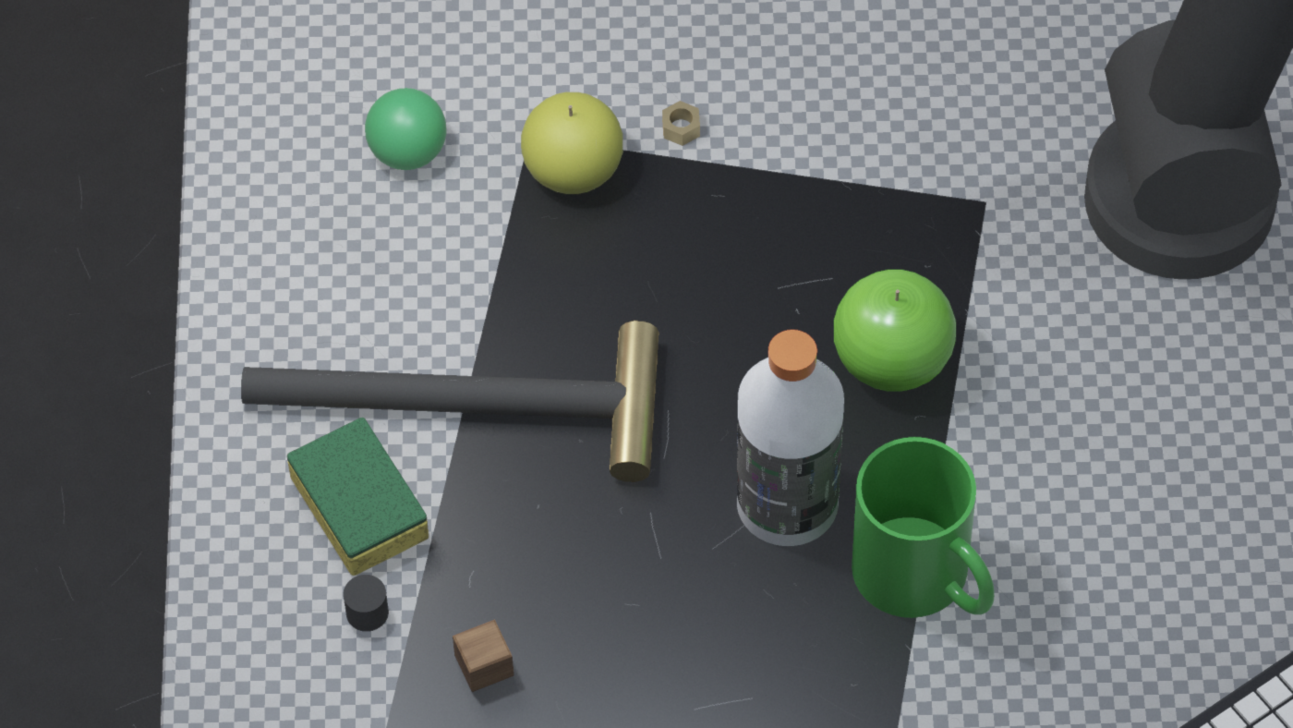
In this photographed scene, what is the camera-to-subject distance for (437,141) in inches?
112.23

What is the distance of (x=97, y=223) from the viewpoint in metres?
3.805

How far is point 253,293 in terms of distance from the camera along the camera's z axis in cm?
282.7

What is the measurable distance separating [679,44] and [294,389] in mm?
397

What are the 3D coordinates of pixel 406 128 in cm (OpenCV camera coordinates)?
(-16.4, -16.1, 283.6)

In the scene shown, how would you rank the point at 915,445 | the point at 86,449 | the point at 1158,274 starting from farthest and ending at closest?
1. the point at 86,449
2. the point at 1158,274
3. the point at 915,445

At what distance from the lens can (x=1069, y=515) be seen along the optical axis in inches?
107.33

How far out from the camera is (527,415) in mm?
2763

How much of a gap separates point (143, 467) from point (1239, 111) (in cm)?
129.7

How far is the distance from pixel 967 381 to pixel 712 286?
0.188 m

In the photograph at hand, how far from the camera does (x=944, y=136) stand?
2.891 metres

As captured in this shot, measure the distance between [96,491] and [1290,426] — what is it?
1281 millimetres

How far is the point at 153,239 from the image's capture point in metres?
3.795

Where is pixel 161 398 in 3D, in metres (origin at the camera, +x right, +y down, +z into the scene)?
(-0.435, 0.031, 3.703)

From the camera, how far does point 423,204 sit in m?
2.865

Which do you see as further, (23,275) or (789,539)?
(23,275)

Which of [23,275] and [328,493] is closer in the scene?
[328,493]
